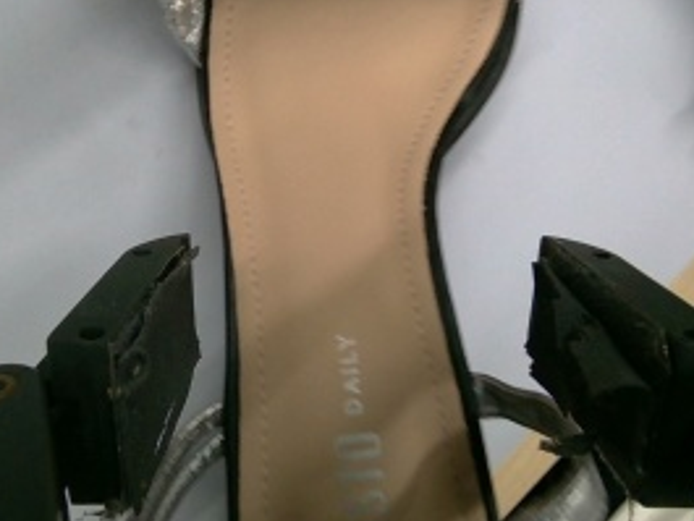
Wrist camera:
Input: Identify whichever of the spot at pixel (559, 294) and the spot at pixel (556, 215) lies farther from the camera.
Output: The spot at pixel (556, 215)
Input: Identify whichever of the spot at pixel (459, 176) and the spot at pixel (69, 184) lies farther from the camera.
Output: The spot at pixel (459, 176)
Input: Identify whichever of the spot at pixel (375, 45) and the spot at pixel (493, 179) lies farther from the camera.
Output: The spot at pixel (493, 179)
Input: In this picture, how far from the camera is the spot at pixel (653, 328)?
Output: Approximately 74 millimeters
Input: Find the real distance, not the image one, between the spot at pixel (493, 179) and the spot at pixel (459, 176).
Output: Approximately 12 millimeters
